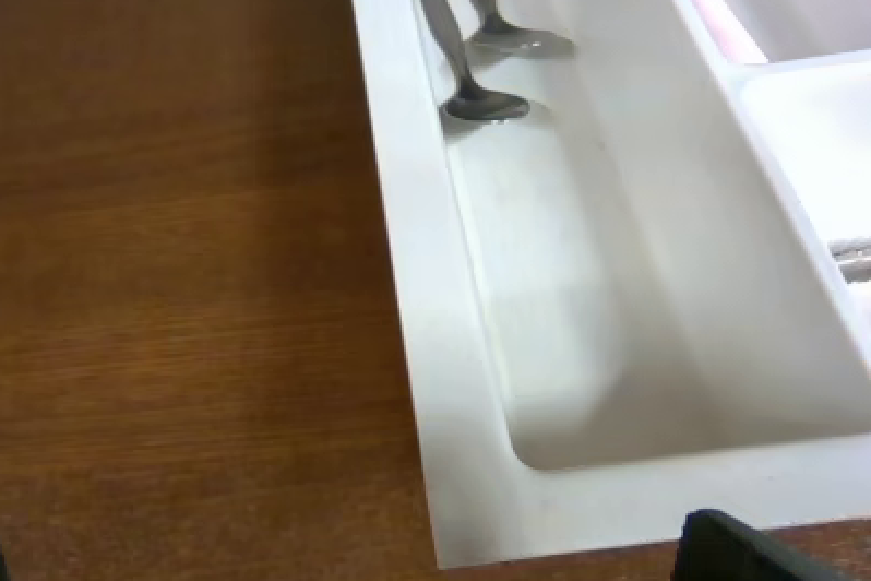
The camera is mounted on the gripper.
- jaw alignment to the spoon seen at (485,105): 0.05 metres right / 0.02 metres up.
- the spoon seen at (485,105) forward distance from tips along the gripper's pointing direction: 0.18 metres.
